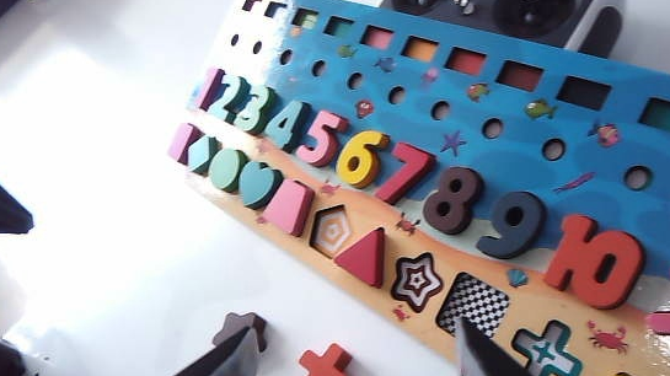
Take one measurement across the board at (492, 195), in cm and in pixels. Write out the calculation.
Physical size ≈ 17.9 cm
Opposite edges: (422, 341), (564, 50)
Size in the image = sqrt((564 - 422)^2 + (341 - 50)^2) = 324 px
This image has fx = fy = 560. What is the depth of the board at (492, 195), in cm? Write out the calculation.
Distance from the camera = focal length * physical size / size in the image = 560 * 17.9 / 324 = 30.9 cm
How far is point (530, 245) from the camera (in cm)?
29.0
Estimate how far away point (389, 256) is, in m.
0.338
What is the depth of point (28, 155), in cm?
56.1
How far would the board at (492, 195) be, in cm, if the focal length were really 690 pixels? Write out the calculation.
Distance from the camera = focal length * physical size / size in the image = 690 * 17.9 / 324 = 38.1 cm
